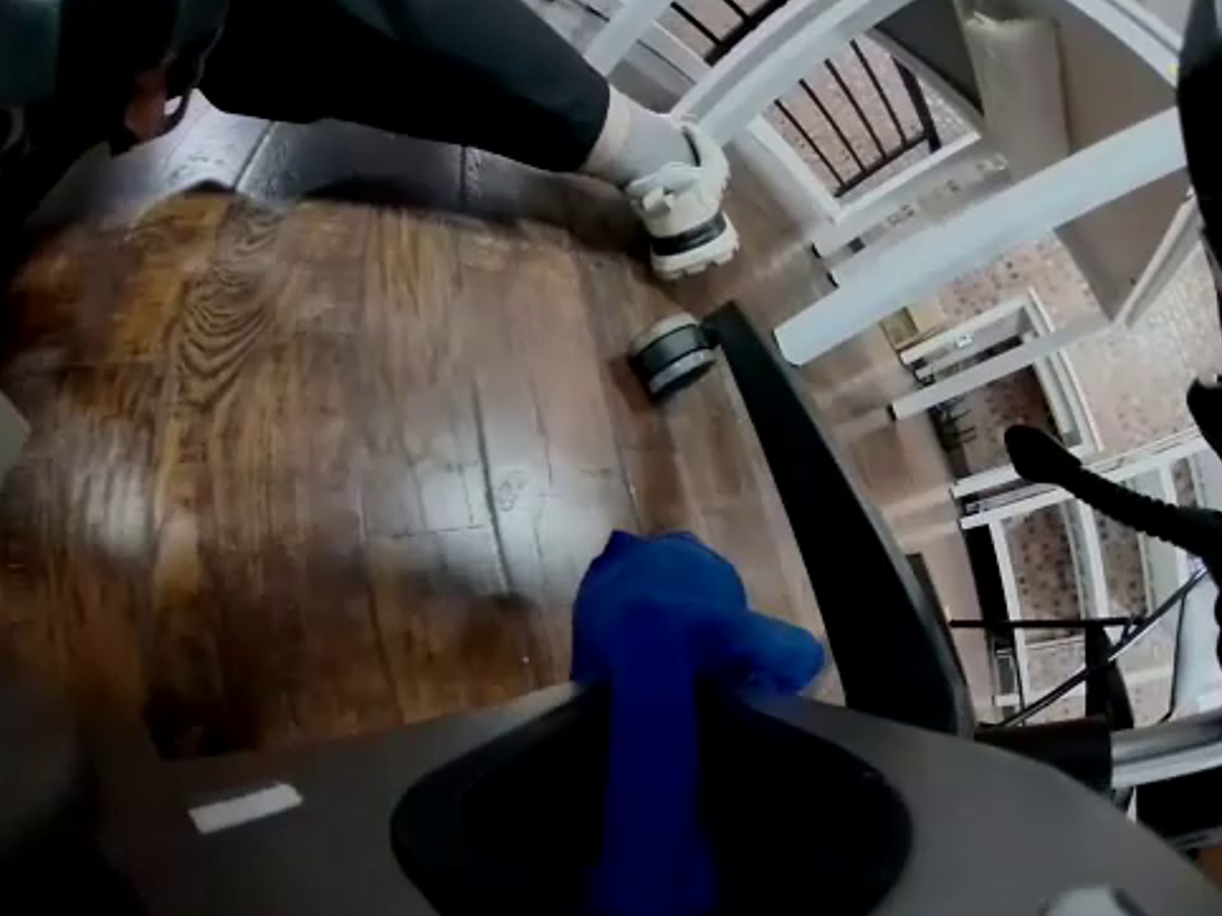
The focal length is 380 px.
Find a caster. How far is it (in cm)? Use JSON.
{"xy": [676, 347], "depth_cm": 27.6}
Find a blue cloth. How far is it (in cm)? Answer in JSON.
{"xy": [664, 623], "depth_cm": 9.4}
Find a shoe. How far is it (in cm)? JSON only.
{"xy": [681, 201], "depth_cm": 30.5}
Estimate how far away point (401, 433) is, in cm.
17.9
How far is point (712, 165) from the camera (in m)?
0.309
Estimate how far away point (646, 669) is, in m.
0.088
